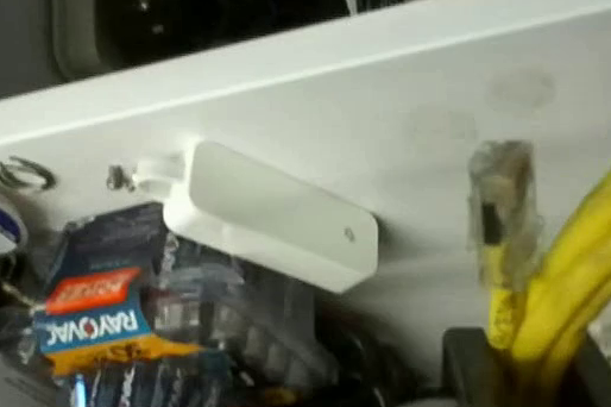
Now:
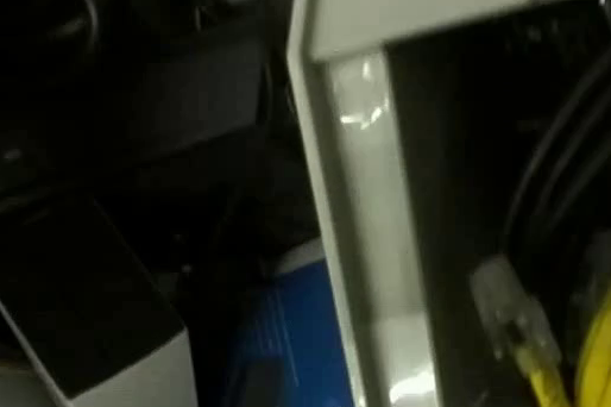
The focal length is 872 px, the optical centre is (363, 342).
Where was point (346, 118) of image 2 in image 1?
out of view
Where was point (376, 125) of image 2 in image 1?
out of view
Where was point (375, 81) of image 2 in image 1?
out of view
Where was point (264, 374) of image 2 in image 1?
on the gripper
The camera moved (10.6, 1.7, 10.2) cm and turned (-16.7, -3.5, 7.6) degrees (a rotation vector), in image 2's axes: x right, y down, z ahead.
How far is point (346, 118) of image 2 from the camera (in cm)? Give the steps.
Match in image 1: out of view, so can't triangulate
Estimated depth ~ 18.9 cm
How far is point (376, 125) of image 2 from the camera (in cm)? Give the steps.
Match in image 1: out of view, so can't triangulate
Estimated depth ~ 18.8 cm
